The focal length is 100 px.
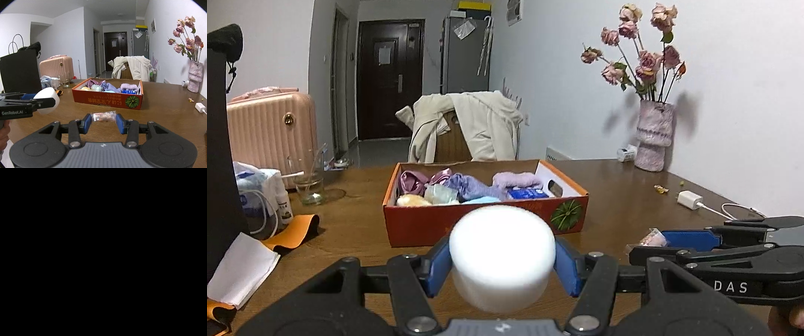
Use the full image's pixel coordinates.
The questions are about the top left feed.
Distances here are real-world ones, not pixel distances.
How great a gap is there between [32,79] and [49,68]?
0.282 meters

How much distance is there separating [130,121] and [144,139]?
193 mm

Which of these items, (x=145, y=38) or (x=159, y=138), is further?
(x=145, y=38)

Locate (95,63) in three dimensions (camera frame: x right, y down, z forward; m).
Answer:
(-0.342, -1.260, 3.858)

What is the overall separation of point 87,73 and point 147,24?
2617 millimetres

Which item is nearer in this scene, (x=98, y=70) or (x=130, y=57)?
(x=130, y=57)

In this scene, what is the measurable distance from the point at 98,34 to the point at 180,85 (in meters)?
4.132

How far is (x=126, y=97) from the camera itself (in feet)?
1.225

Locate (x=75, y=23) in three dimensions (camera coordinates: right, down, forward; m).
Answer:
(-0.905, -2.256, 2.390)

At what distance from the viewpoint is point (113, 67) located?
1.363 m

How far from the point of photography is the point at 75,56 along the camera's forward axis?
2859 millimetres

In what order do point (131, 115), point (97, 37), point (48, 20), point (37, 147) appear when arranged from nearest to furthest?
point (37, 147)
point (131, 115)
point (48, 20)
point (97, 37)

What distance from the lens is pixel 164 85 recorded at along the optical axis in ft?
2.156

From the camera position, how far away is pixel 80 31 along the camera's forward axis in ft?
8.175

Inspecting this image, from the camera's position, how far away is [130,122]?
0.310ft

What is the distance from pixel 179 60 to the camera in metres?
0.847

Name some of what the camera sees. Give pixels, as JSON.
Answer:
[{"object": "small clear-wrapped pinkish packet", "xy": [103, 116]}]

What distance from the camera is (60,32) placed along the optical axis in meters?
2.603
